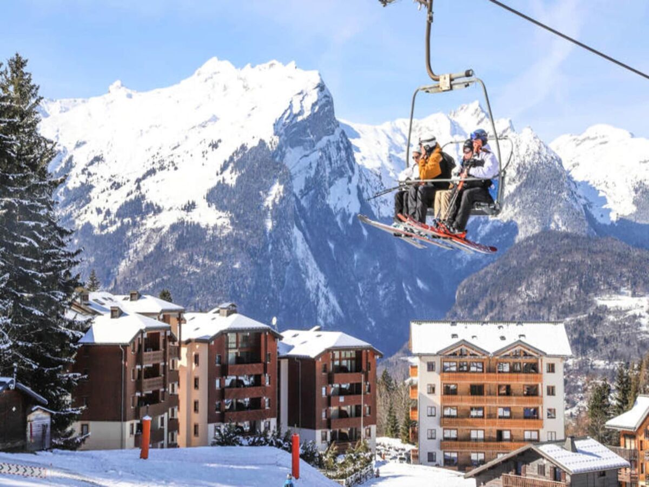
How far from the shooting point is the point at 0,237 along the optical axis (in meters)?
44.9

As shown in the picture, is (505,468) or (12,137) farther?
(505,468)

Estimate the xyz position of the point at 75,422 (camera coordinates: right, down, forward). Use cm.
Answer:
(-1484, 1065, 5606)

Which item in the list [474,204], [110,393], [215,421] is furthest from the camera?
[215,421]

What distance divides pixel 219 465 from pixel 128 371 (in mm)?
22561

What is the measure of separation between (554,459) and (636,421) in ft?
62.8

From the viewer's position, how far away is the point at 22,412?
43.3 m

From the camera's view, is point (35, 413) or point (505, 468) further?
point (505, 468)

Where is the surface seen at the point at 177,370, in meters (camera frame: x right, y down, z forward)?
(-11.21, 9.72, 71.81)

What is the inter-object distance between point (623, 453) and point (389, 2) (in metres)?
71.0

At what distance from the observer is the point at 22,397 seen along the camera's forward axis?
143 ft

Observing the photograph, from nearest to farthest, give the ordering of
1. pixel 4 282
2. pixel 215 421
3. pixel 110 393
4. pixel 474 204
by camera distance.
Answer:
1. pixel 474 204
2. pixel 4 282
3. pixel 110 393
4. pixel 215 421

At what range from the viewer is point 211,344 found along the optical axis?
74312 millimetres

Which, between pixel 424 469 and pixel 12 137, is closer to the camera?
pixel 12 137

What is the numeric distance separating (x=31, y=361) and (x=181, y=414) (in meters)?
30.0

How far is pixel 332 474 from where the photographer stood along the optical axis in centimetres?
6359

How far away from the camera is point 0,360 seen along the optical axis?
44469mm

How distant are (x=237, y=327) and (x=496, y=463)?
23220 mm

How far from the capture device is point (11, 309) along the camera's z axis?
1775 inches

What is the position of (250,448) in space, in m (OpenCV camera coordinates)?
(-3.63, 10.01, 45.91)

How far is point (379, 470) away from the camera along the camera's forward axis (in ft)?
243

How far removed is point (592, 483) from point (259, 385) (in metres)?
27.2

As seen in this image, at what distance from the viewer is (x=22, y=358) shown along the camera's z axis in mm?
45594
